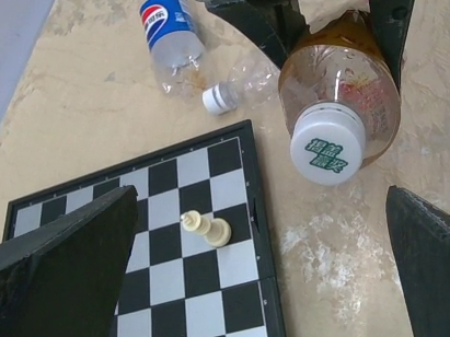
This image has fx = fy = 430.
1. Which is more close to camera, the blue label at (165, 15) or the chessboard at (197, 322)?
The chessboard.
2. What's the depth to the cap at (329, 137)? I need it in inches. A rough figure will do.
7in.
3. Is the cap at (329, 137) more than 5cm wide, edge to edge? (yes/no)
No.
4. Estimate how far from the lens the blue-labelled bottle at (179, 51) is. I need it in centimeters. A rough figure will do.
48cm.
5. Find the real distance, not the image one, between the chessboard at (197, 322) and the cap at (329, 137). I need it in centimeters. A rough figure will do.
27cm.
